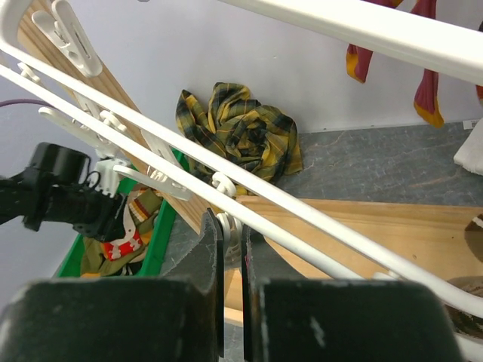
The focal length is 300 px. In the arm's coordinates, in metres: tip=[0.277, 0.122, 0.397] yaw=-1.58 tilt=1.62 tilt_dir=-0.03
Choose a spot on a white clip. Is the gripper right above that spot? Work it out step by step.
White clip: pixel (63, 29)
Going straight down, the gripper lands at: (236, 222)
Error right in the image ~ -0.091 m
Error up in the image ~ 0.126 m
Image right, in the arm's axes = (cos(yaw), sin(yaw)) = (cos(-1.58), sin(-1.58)) = (-0.009, -1.000)
Image up, in the arm's axes = (-sin(yaw), cos(yaw)) = (1.000, -0.009)
Move = error right * image right + error up * image up = -0.091 * (-0.009, -1.000) + 0.126 * (1.000, -0.009) = (0.127, 0.090) m
Target = tip + move = (0.277, 0.122) + (0.127, 0.090) = (0.404, 0.212) m
Length of the move = sqrt(0.127**2 + 0.090**2) = 0.156 m
Lined up (within 0.02 m)? 0.156 >= 0.02, so no
